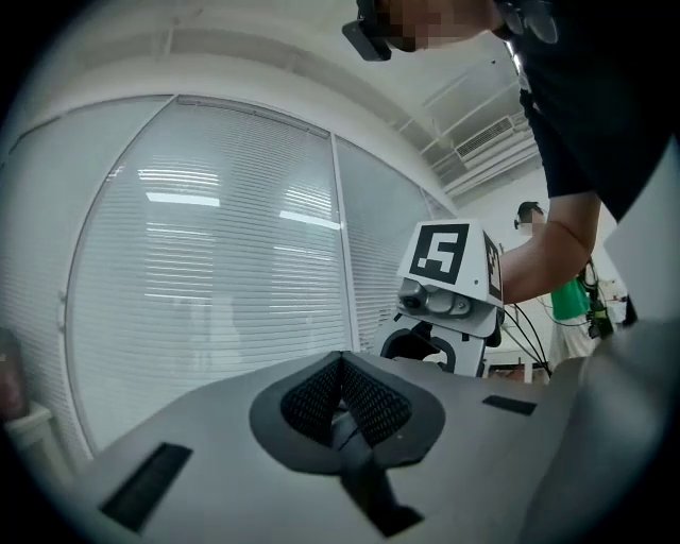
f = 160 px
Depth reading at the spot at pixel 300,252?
around 61.3cm

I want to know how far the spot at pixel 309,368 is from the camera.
around 8.0cm

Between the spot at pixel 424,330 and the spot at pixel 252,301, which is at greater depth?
the spot at pixel 252,301

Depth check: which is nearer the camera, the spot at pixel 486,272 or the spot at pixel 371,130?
the spot at pixel 486,272

